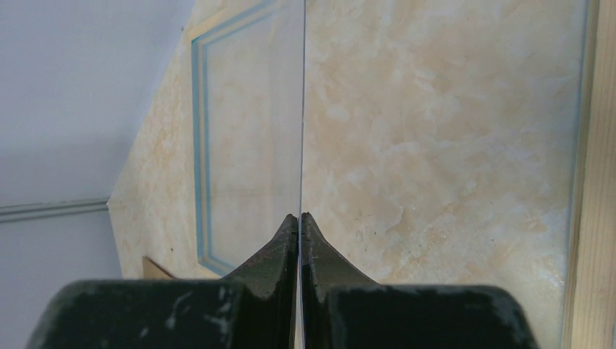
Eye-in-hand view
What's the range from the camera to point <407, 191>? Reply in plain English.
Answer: The camera is separated from point <407, 191> by 9.2 inches.
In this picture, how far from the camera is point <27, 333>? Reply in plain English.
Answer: The range from the camera to point <27, 333> is 27.6 inches.
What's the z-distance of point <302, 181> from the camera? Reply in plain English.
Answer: Measured from the camera, point <302, 181> is 12.3 inches away.
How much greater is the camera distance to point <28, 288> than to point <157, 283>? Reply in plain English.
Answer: Measured from the camera, point <28, 288> sits behind point <157, 283> by 27.8 inches.
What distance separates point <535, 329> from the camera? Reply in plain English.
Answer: From where the picture was taken, point <535, 329> is about 7.1 inches away.
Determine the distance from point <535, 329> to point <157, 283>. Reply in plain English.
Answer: distance from point <535, 329> to point <157, 283> is roughly 8.8 inches
